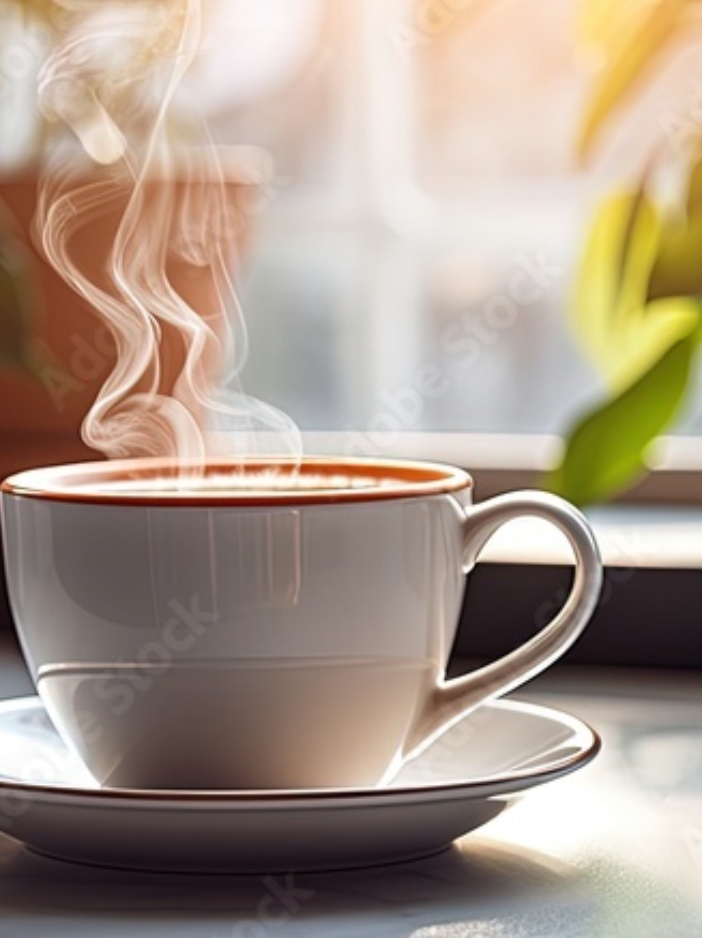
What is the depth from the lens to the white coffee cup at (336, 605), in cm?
59.2
